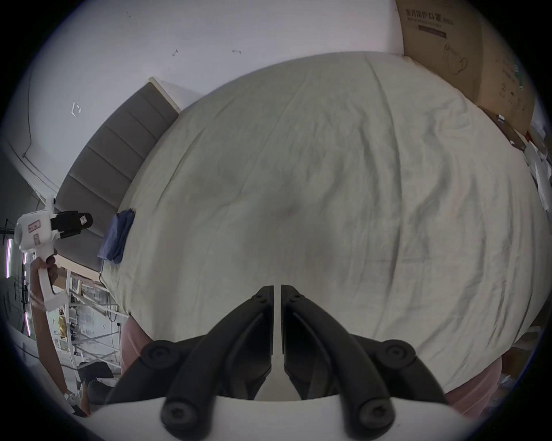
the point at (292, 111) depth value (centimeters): 30
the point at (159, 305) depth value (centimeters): 22
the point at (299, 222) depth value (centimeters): 19
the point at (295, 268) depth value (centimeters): 17
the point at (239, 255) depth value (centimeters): 20
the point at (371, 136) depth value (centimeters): 21
